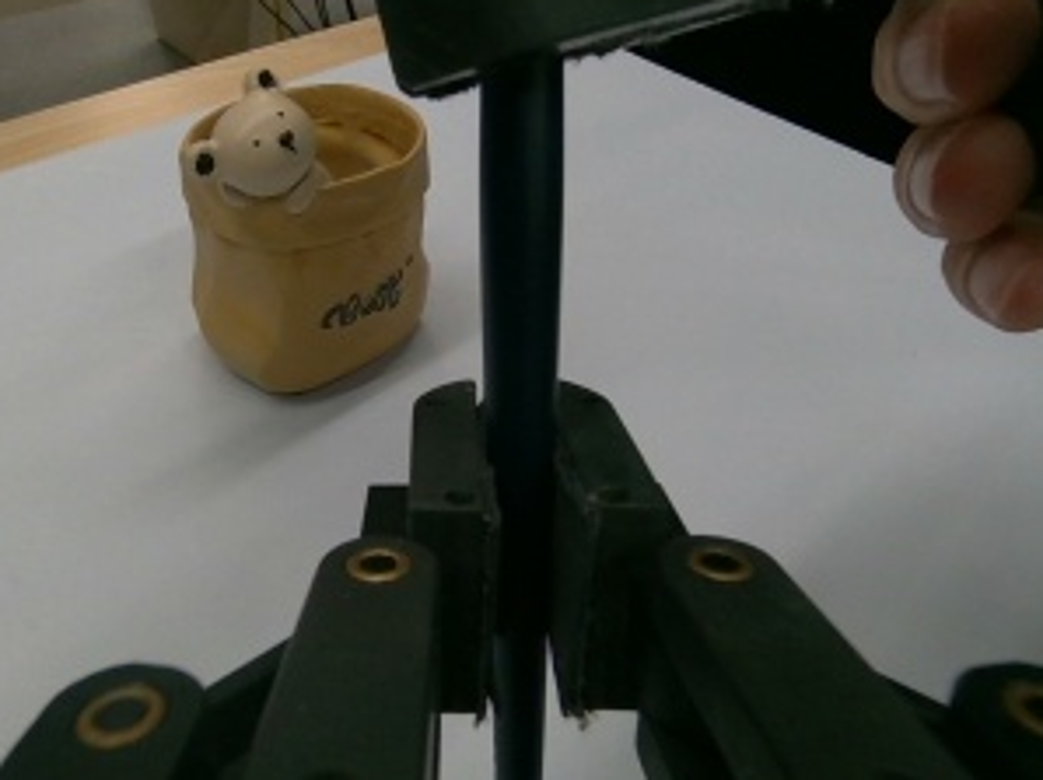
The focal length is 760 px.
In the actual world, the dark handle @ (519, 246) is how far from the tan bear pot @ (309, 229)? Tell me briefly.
Close to 15.5 cm.
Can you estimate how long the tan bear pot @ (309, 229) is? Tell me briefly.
around 10.3 cm
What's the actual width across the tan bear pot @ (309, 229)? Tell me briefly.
Best guess: 7.2 cm.
